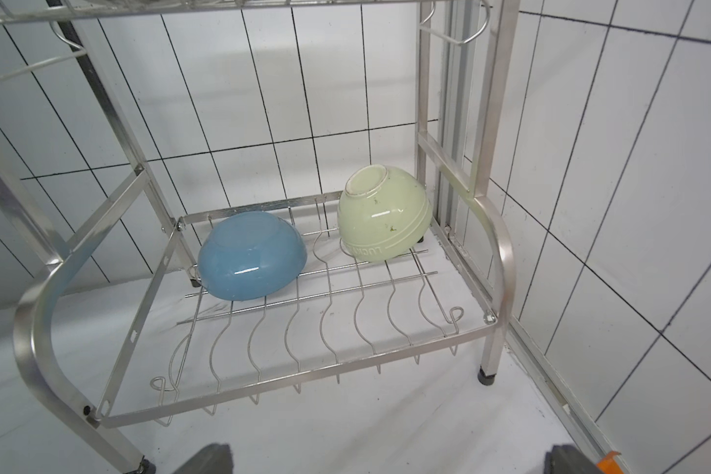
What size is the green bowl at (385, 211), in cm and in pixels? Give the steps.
True size ≈ 10.0 cm
Edges: (366, 167), (398, 255)
Apparent size = sqrt((398 - 366)^2 + (255 - 167)^2) = 94 px
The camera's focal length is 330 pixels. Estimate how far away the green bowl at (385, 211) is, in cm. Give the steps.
Distance = focal length * true size / apparent size = 330 * 10.0 / 94 = 35.1 cm
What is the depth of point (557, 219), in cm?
33.3
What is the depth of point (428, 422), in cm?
30.2
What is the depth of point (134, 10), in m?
0.17
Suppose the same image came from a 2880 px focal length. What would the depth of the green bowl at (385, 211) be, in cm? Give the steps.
Distance = focal length * true size / apparent size = 2880 * 10.0 / 94 = 306.4 cm
